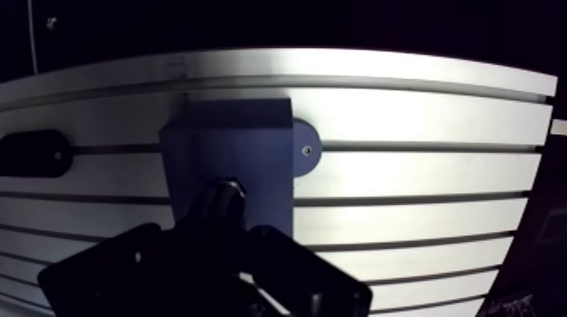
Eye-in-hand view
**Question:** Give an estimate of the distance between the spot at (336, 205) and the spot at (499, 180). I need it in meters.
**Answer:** 0.162 meters

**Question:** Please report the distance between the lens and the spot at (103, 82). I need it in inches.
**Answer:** 8.8 inches

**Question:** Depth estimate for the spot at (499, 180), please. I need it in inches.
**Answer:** 10.0 inches

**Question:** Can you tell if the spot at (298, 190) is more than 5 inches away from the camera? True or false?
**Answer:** true

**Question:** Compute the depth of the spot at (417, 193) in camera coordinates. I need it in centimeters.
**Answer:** 26.1 centimeters

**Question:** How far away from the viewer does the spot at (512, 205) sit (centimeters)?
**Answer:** 26.8 centimeters

